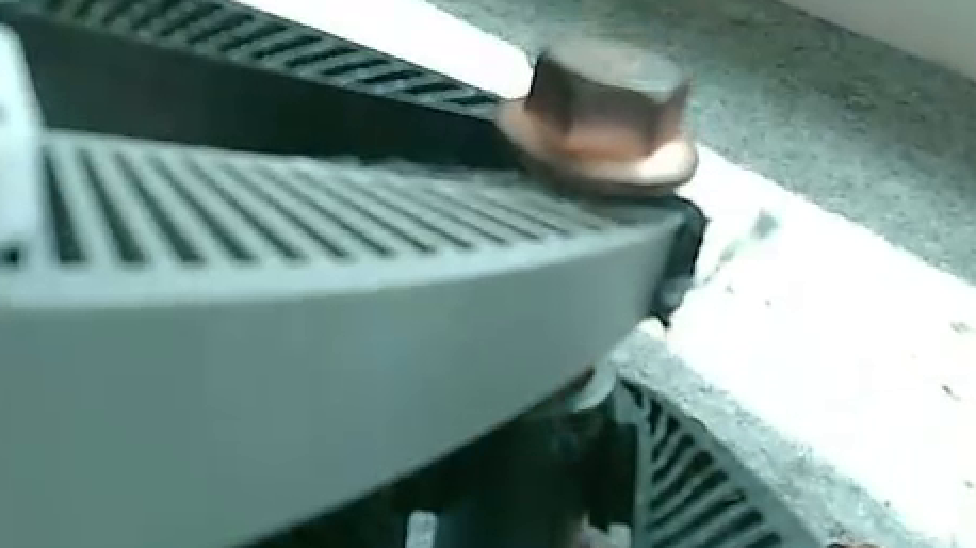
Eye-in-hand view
Operator: Looking at the picture, what's the actual width of the copper bolt near (597, 120)?
Robot: Roughly 19 millimetres.
Operator: the depth at the copper bolt near (597, 120)?
Robot: The camera is 96 millimetres from the copper bolt near (597, 120).
